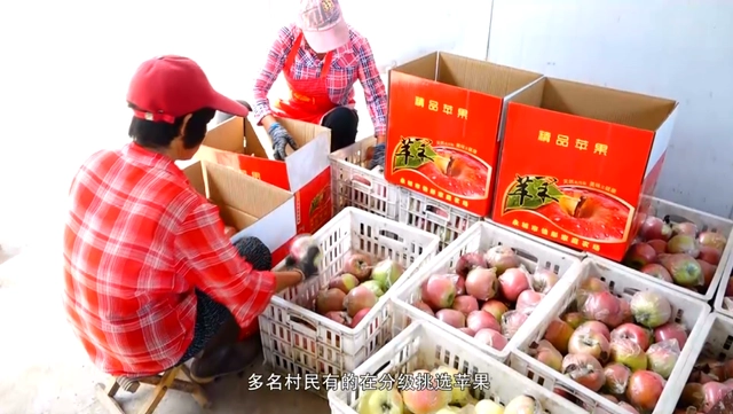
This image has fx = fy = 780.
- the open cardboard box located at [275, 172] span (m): 0.40
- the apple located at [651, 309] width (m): 0.08
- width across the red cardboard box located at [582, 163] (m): 0.44
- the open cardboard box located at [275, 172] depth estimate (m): 2.23
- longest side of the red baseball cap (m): 0.26
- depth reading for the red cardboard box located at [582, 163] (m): 1.89
